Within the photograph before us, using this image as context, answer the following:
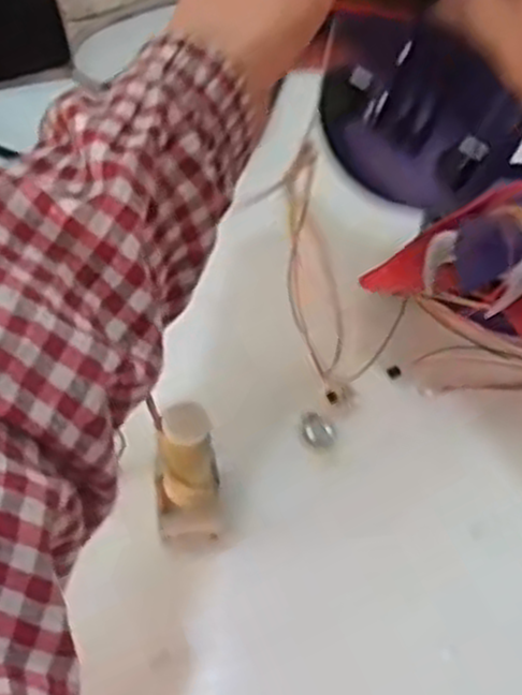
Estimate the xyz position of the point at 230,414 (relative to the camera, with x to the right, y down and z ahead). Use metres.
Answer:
(-0.017, 0.037, 0.473)

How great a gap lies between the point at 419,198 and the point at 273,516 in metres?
0.18

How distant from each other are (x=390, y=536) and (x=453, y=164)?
191 mm

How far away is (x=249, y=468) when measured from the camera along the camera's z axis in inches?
17.94

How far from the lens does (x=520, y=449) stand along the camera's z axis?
0.48 meters

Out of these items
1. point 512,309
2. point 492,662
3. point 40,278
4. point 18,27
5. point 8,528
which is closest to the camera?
point 8,528

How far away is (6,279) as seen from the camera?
22.3cm

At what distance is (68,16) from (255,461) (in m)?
0.39

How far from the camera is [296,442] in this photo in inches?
18.28

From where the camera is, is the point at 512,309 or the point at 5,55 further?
the point at 5,55

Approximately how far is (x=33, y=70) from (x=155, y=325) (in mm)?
421

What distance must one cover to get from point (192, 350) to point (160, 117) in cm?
22.8

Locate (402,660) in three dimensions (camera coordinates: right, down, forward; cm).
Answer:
(6.9, 15.4, 42.0)

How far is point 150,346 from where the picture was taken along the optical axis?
0.25 meters

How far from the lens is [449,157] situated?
39.1cm

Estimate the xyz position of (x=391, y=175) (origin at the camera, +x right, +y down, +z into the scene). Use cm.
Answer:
(6.3, -8.3, 41.7)

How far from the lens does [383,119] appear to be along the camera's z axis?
422mm

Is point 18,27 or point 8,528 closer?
point 8,528

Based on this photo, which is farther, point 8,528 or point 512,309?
point 512,309

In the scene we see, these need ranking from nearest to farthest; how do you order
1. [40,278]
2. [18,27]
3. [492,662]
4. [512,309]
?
1. [40,278]
2. [492,662]
3. [512,309]
4. [18,27]

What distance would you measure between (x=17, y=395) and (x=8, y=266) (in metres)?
0.04

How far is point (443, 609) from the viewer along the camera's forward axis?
43.2 cm

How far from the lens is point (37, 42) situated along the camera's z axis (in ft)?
1.96
